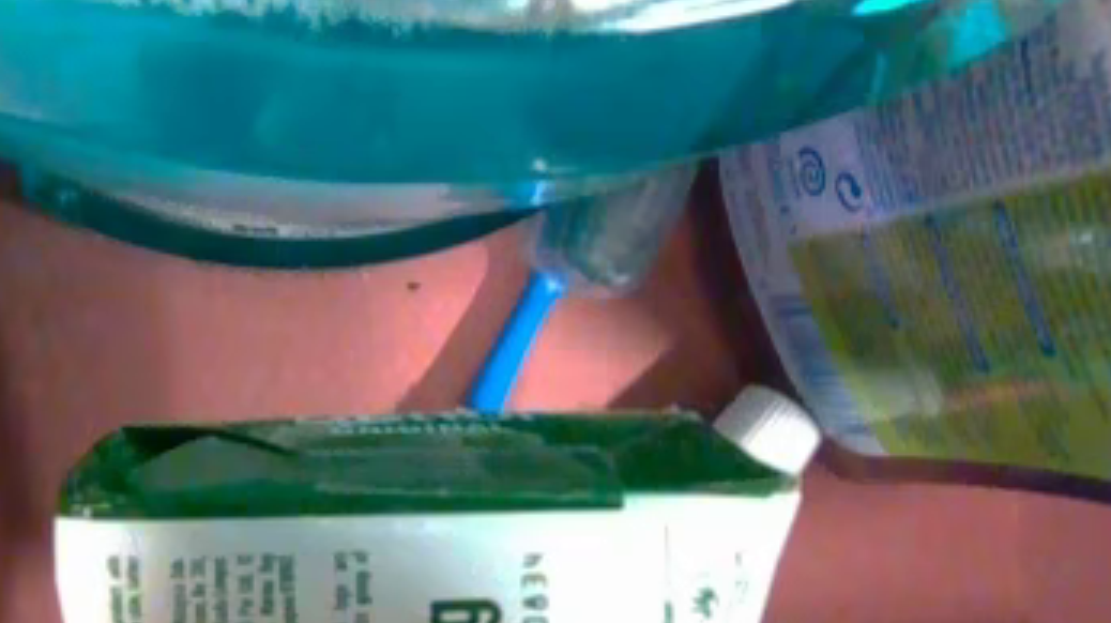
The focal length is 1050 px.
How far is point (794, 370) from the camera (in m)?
0.172
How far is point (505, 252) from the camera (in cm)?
18.2
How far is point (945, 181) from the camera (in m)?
0.120
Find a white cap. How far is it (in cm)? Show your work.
Location: (762, 422)
Edge pixels: (737, 402), (811, 458)
Apparent size = √((811 − 737)² + (458 − 402)²) = 93 px
Physical size ≈ 1.6 cm
Depth = focal length × physical size ÷ apparent size = 1050 × 1.6 ÷ 93 = 18.1 cm
